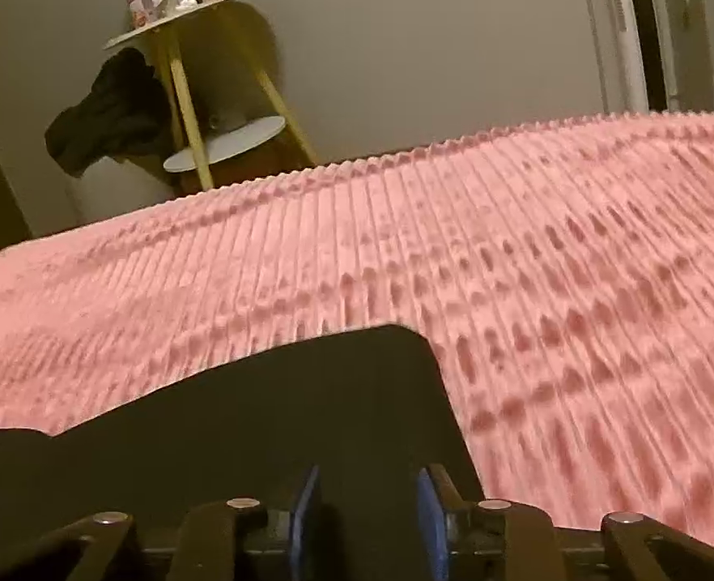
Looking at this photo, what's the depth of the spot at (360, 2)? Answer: 170.2 centimeters
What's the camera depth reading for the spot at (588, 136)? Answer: 43.9 centimeters
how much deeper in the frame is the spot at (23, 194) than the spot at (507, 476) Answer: 226.4 centimeters
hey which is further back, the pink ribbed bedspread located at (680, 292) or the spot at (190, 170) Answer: the spot at (190, 170)
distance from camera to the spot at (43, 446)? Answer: 24.8 centimeters
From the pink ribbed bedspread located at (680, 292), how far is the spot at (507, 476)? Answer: 12.9 centimeters
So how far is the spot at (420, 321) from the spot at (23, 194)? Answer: 271.1 centimeters
